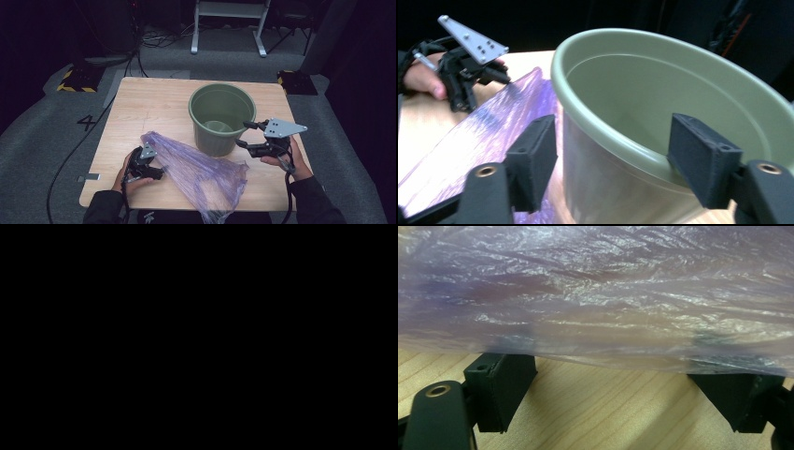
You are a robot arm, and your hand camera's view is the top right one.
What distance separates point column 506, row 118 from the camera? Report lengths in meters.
Roughly 0.35 meters
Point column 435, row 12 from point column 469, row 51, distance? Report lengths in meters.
Roughly 0.95 meters
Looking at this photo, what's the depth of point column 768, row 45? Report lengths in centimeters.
Roughly 142 centimeters
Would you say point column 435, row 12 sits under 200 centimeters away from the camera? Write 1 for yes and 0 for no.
1
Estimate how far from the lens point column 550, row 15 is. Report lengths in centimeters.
Roughly 130 centimeters
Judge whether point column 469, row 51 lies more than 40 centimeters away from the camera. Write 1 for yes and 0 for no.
0
